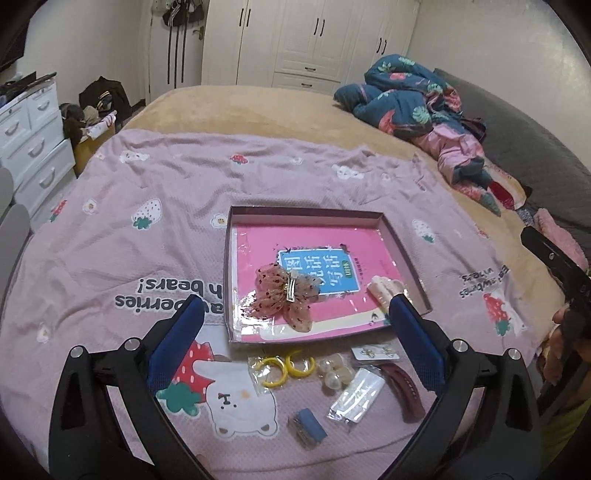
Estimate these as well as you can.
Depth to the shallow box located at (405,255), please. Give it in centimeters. 37.9 cm
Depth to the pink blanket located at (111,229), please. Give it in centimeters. 30.4 cm
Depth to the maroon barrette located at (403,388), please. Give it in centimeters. 22.3 cm
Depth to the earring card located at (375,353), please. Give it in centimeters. 26.2 cm
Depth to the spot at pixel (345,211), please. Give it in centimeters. 42.5 cm
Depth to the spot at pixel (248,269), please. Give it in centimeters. 33.3 cm
